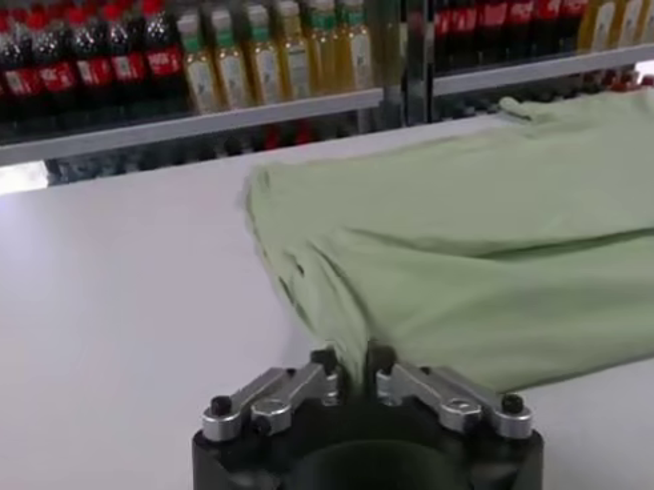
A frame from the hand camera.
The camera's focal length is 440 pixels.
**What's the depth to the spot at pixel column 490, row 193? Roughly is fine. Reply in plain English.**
Looking through the camera, the spot at pixel column 490, row 193 is about 378 mm away.

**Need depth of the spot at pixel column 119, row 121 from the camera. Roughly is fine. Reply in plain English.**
The spot at pixel column 119, row 121 is at a depth of 962 mm.

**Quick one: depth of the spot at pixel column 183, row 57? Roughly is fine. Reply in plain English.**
The spot at pixel column 183, row 57 is at a depth of 937 mm.

